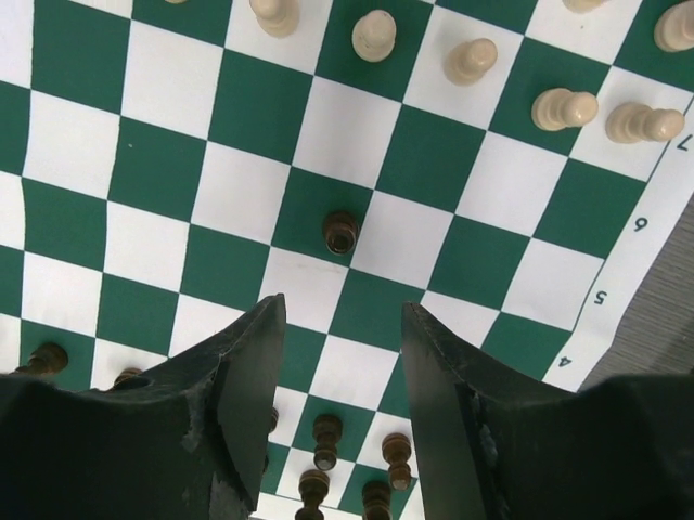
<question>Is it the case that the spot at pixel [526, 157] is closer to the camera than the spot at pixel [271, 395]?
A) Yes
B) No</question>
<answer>B</answer>
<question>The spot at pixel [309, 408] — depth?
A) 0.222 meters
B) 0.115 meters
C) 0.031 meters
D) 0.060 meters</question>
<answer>A</answer>
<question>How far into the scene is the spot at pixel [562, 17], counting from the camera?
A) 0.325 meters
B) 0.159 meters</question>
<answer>B</answer>
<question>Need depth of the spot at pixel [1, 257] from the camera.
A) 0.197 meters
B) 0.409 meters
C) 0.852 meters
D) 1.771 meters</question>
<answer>A</answer>
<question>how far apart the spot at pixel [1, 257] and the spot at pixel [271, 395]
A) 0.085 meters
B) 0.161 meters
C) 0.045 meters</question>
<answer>B</answer>
